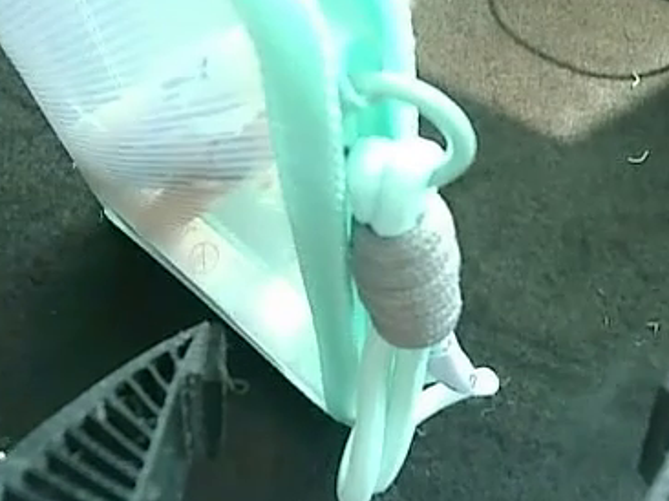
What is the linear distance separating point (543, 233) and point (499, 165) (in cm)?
3.3

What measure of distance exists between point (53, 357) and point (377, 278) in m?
0.166

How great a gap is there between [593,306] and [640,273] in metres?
0.024

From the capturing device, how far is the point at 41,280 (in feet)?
0.979

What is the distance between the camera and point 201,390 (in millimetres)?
123

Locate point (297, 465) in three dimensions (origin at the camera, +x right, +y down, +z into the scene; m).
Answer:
(-0.013, 0.070, 0.276)

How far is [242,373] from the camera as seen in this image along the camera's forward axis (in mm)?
285

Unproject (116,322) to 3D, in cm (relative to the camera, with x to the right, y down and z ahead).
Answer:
(-7.8, 2.6, 29.3)

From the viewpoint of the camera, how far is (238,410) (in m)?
0.280

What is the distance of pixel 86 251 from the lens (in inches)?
12.04

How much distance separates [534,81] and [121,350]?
204mm

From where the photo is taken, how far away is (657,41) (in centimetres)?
37.3

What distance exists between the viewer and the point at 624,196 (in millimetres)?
337

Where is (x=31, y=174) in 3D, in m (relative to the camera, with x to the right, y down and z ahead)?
(-0.120, -0.030, 0.319)

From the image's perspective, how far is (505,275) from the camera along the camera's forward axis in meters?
0.319

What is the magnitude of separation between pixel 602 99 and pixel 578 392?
0.416ft

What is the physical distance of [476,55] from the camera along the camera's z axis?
1.188 ft

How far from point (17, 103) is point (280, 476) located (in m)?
0.187
